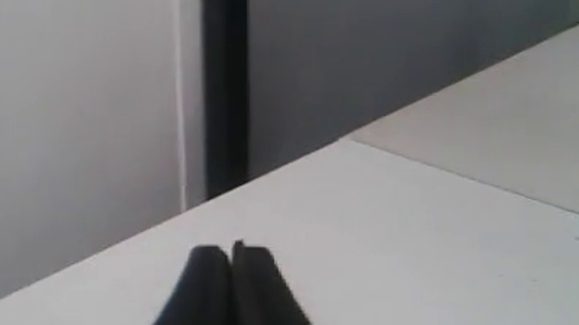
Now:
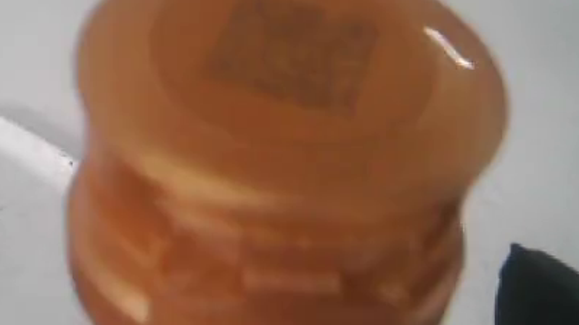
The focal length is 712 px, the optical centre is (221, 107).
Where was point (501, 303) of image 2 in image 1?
on the gripper
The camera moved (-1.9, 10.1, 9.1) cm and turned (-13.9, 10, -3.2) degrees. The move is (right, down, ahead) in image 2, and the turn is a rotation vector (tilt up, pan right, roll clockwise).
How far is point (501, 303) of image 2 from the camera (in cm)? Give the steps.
Same point in image 1: it moves with the camera, so can't triangulate
Estimated depth ≈ 12.0 cm
